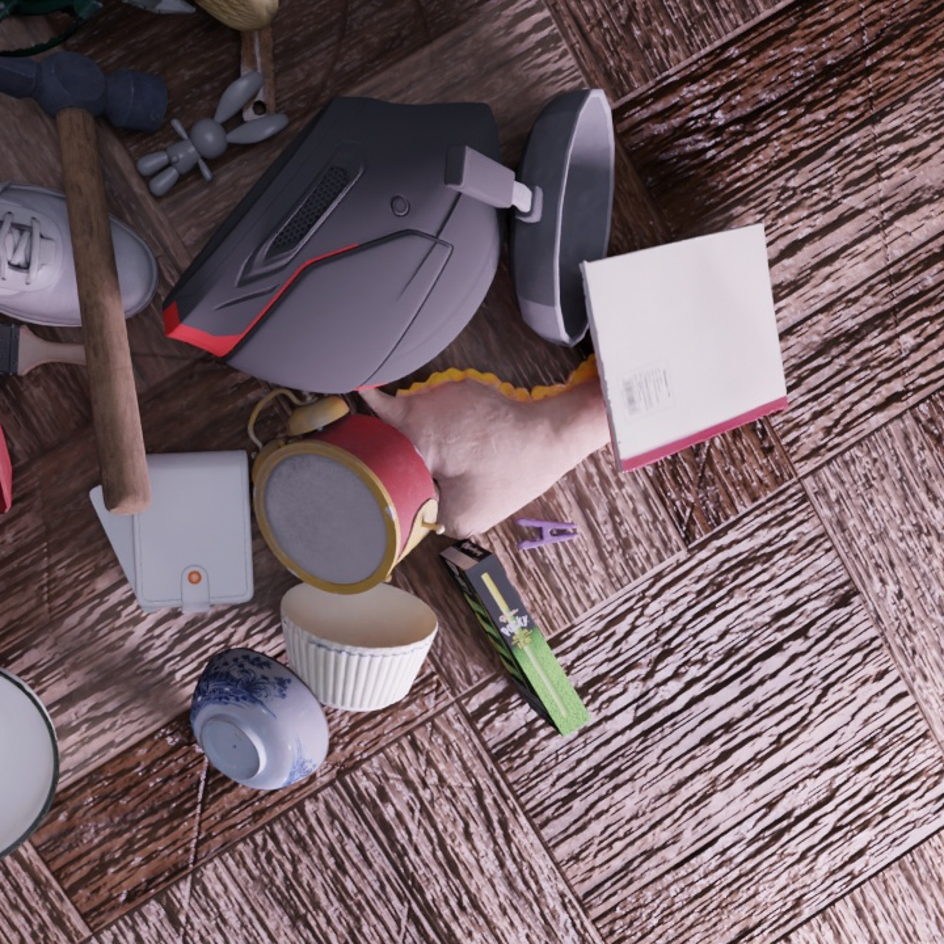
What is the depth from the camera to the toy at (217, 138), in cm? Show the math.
Edges: (135, 166), (264, 79)
Real span across the line of sight ≈ 11.1 cm
Apparent span = √((264 - 135)² + (166 - 79)²) = 156 px
Focal length ≈ 1200 px
Distance from the camera = focal length · real span / apparent span = 1200 · 11.1 / 156 = 85.4 cm
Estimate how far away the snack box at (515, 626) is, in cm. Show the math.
Edges: (460, 541), (573, 732)
Real span across the line of sight ≈ 16.9 cm
Apparent span = √((573 - 460)² + (732 - 541)²) = 222 px
Distance from the camera = focal length · real span / apparent span = 1200 · 16.9 / 222 = 91.4 cm
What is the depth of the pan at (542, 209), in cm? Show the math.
Edges: (564, 92), (564, 345)
Real span across the line of sight ≈ 16.3 cm
Apparent span = 345 - 92 = 253 px
Distance from the camera = focal length · real span / apparent span = 1200 · 16.3 / 253 = 77.3 cm
